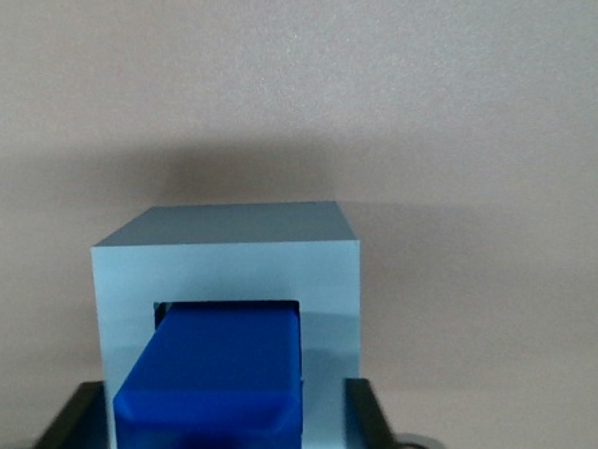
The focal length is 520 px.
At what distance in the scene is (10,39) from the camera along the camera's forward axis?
0.226 metres

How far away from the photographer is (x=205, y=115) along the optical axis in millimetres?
237

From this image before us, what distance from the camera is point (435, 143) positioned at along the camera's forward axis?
243 mm

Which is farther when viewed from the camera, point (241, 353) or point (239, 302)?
point (239, 302)

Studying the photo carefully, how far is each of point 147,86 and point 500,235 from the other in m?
0.180

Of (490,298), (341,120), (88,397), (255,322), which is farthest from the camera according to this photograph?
(490,298)

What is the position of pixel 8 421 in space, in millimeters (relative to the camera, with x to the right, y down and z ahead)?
(-154, 105, 266)

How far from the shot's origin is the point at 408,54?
0.768 ft

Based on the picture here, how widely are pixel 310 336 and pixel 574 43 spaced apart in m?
0.177

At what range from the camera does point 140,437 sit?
4.78 inches

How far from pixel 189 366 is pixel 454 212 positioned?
15.9 centimetres

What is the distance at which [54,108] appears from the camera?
0.234 meters

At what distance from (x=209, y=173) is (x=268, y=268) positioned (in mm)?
87

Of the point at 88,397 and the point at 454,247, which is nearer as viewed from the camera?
the point at 88,397

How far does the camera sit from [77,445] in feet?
0.392

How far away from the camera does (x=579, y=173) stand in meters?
0.248

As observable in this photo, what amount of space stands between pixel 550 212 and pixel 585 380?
0.292 ft

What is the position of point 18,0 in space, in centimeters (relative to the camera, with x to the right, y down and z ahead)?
(-12.8, -10.2, 22.3)

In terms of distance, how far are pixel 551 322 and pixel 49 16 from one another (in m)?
0.279

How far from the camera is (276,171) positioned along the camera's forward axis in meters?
0.243

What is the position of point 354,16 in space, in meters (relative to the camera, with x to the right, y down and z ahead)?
(0.025, -0.092, 0.230)

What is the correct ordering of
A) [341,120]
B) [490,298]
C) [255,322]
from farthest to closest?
[490,298], [341,120], [255,322]

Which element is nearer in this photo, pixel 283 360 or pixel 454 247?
pixel 283 360
